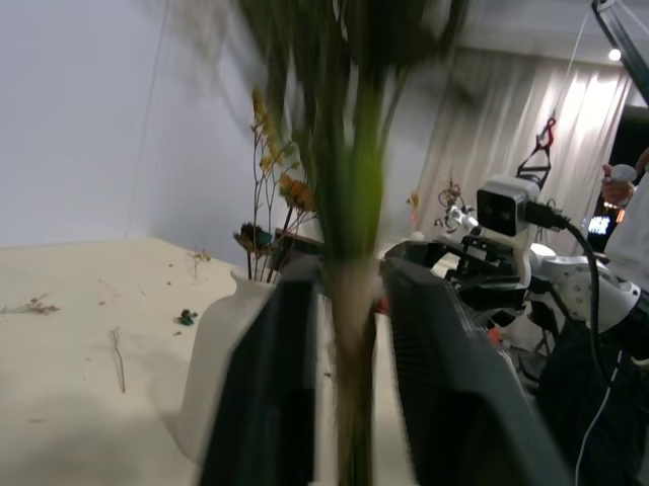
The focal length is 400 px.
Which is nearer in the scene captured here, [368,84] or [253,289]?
[368,84]

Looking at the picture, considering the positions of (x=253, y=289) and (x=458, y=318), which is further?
(x=253, y=289)

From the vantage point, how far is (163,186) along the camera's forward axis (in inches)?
33.94

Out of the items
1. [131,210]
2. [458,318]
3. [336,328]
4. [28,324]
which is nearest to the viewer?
[458,318]

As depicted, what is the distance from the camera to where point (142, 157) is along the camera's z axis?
2.612 feet

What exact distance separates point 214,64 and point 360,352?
92.0 cm

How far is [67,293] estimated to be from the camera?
0.509 meters

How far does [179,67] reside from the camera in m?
0.806

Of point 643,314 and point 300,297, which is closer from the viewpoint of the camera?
point 300,297

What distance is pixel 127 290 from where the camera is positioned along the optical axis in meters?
0.576

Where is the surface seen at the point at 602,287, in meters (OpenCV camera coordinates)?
(0.263, 0.040, 0.372)

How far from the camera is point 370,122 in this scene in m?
0.088

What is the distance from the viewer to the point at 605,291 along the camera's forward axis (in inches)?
14.61

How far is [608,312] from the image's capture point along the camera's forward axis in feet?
1.220

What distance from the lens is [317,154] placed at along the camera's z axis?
0.296 feet

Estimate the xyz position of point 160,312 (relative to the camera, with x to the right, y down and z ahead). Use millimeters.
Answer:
(-220, 92, 536)

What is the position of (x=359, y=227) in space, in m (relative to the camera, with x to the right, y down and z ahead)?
(0.008, -0.004, 0.090)

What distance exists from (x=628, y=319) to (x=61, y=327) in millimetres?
571

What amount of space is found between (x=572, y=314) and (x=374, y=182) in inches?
15.40

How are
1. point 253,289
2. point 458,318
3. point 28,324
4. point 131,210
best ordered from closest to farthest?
point 458,318, point 253,289, point 28,324, point 131,210

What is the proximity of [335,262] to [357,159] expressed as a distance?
0.079 feet

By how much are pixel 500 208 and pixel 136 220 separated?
2.419 feet

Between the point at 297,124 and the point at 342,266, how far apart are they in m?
0.035
